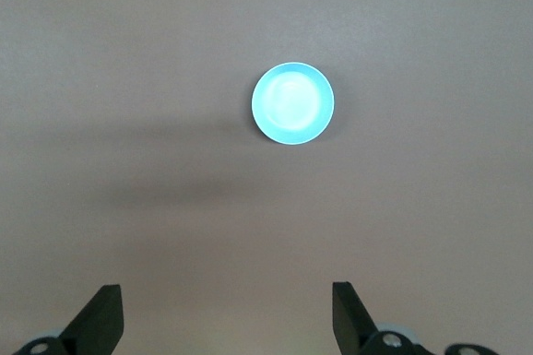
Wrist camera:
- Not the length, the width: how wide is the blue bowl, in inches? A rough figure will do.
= 5
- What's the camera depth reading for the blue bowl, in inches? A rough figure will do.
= 22
